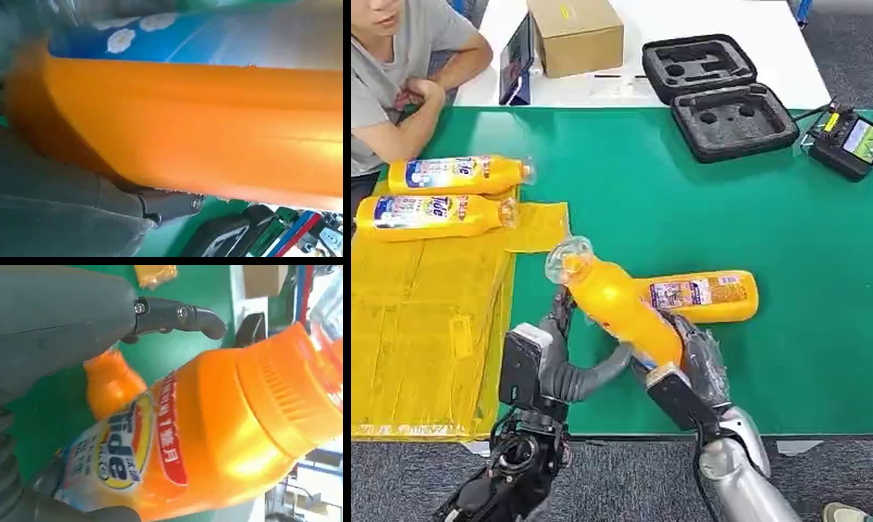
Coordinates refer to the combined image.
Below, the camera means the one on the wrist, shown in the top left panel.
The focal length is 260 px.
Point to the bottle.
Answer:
(252, 117)

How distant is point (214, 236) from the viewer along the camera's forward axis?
0.57 meters

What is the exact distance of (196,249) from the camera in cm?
57.5

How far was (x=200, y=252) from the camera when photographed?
571mm

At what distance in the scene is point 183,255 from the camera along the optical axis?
23.46 inches

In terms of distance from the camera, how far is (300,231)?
2.15m
